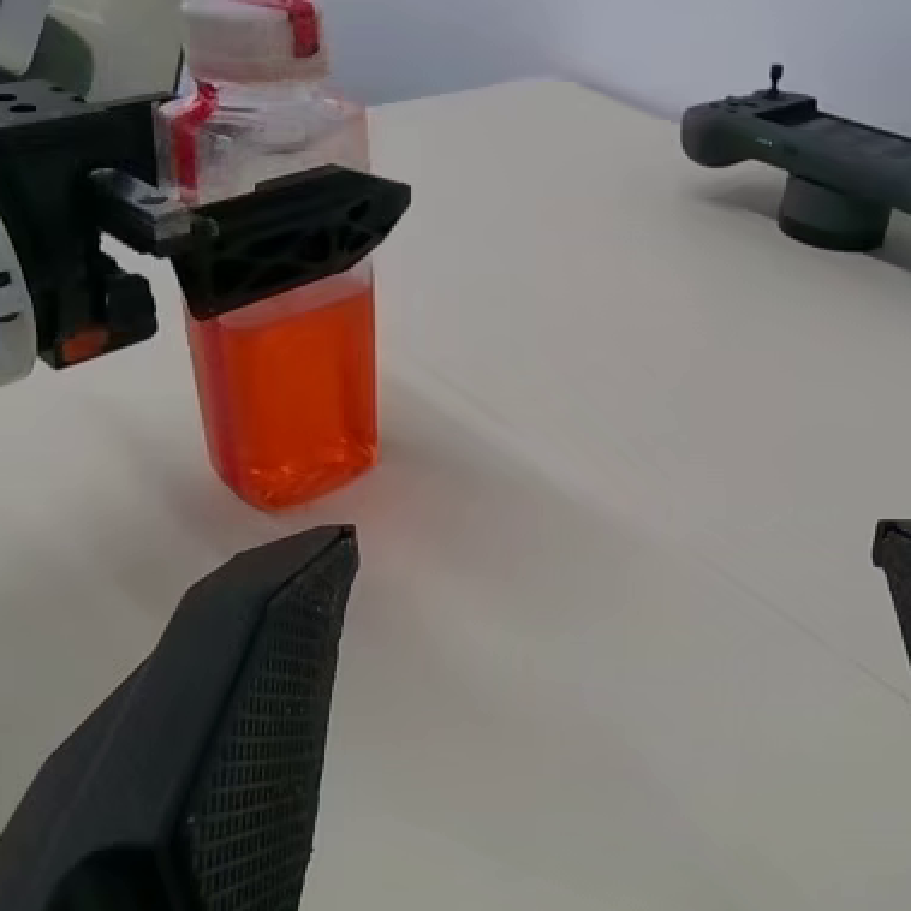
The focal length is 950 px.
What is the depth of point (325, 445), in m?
0.324
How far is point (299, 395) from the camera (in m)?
0.305
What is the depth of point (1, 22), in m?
0.196
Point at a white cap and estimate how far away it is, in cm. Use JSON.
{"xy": [251, 34], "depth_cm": 23.5}
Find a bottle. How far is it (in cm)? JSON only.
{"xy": [282, 364], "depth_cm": 29.3}
